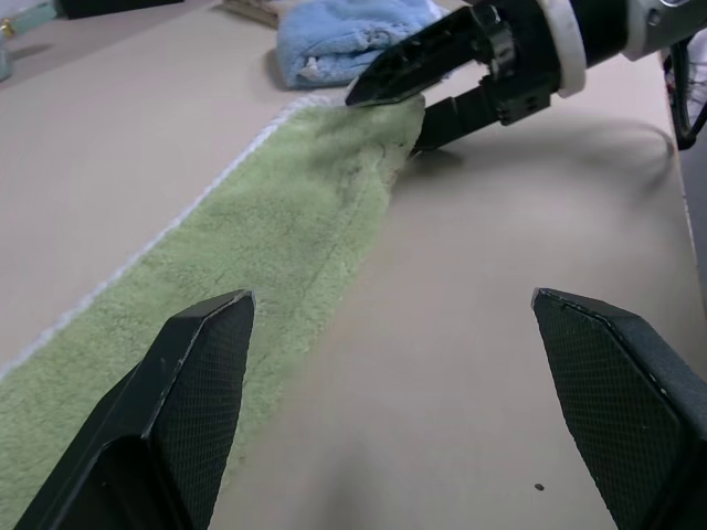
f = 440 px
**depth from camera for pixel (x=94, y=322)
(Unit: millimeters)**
191

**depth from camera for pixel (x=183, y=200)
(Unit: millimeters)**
260

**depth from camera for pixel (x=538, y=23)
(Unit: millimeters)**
208

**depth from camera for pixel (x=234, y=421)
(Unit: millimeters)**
87

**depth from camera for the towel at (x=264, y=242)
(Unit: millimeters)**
223

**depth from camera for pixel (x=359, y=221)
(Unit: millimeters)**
230

